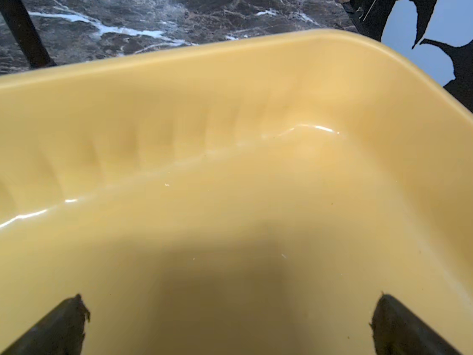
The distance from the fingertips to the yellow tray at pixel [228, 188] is 8.8 centimeters.
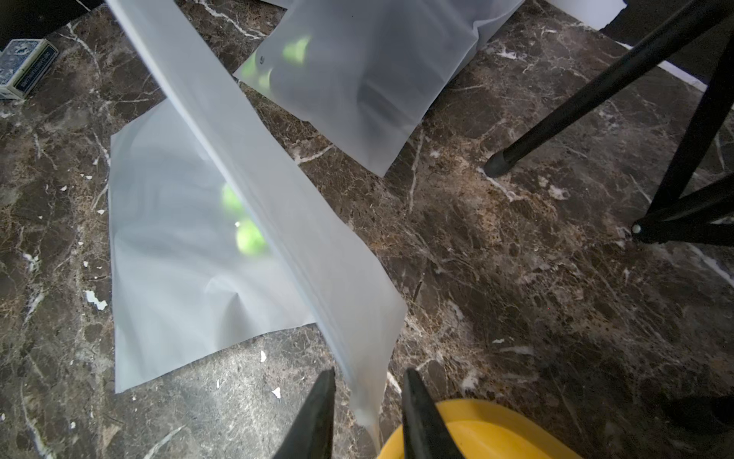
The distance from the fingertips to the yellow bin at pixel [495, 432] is 7.3 centimeters.
